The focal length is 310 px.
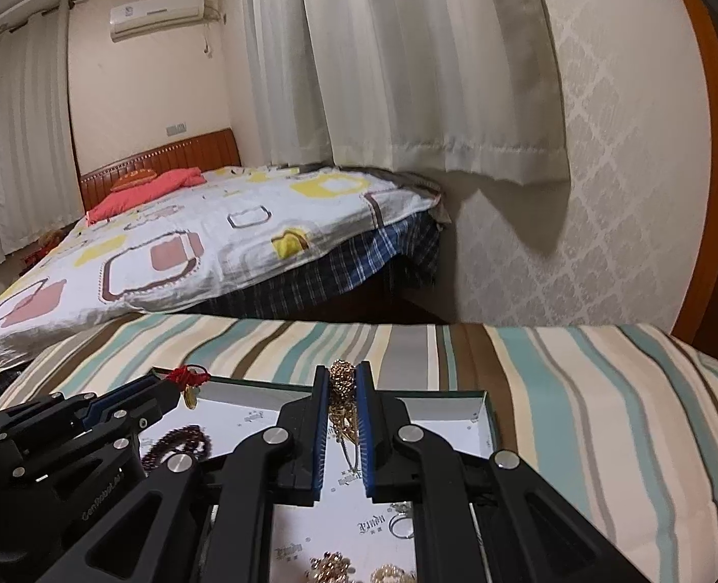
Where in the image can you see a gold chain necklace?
(341, 382)

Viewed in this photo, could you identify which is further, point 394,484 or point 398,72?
point 398,72

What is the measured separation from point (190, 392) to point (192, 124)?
9.089 feet

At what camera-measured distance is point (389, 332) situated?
39.0 cm

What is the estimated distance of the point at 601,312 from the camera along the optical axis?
22.52 inches

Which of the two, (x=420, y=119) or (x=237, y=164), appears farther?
(x=237, y=164)

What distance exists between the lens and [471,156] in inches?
27.28

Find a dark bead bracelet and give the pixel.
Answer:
(178, 443)

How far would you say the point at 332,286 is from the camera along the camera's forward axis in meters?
0.783

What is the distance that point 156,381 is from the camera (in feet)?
0.489

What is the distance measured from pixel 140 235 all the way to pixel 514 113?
39.82 inches

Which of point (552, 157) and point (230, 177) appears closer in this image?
point (552, 157)

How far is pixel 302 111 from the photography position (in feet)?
3.548

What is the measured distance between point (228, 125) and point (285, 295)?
7.746ft

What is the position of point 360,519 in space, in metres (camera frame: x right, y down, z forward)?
(0.004, 0.155, 0.171)

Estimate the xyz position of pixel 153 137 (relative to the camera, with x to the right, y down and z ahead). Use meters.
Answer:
(-1.671, -1.295, 1.925)

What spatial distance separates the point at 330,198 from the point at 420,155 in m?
0.271

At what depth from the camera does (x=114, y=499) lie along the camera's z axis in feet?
0.193

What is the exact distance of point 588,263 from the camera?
0.570 m
